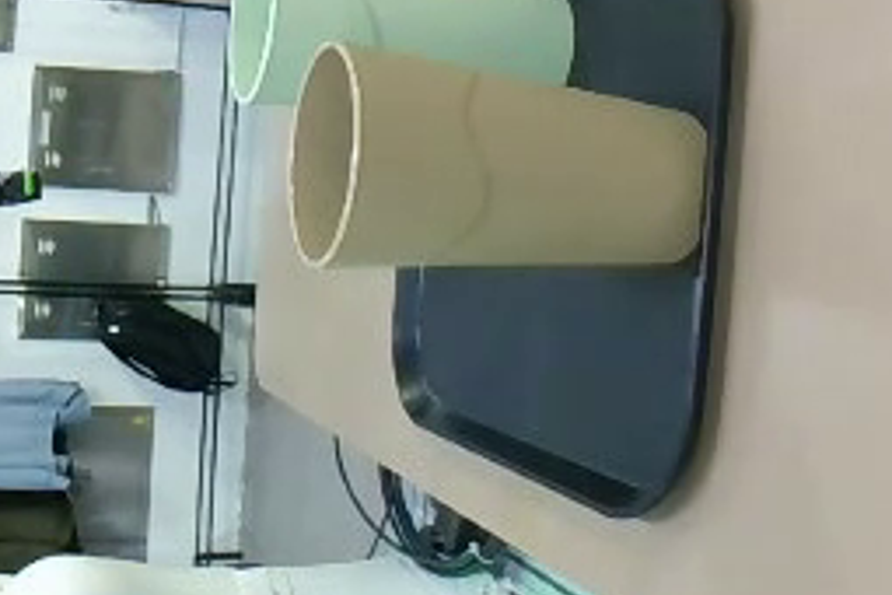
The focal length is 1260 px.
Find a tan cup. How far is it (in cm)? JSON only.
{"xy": [428, 166], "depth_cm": 44.0}
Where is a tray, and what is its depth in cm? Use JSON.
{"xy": [561, 376], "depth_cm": 62.0}
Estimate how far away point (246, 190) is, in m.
4.23
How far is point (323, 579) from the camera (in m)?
1.04
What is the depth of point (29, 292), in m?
4.08
